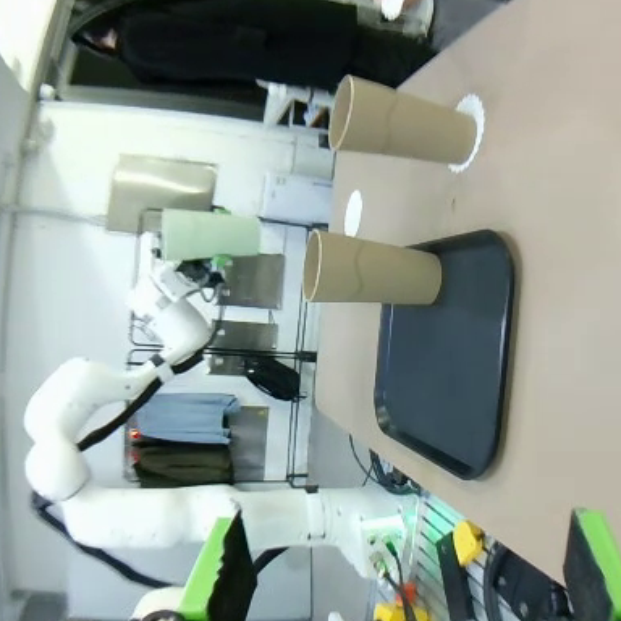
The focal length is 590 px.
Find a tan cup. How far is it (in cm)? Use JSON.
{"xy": [345, 267], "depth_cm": 64.8}
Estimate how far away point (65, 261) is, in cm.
382.8
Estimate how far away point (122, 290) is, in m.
3.99
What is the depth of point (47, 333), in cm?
381.2
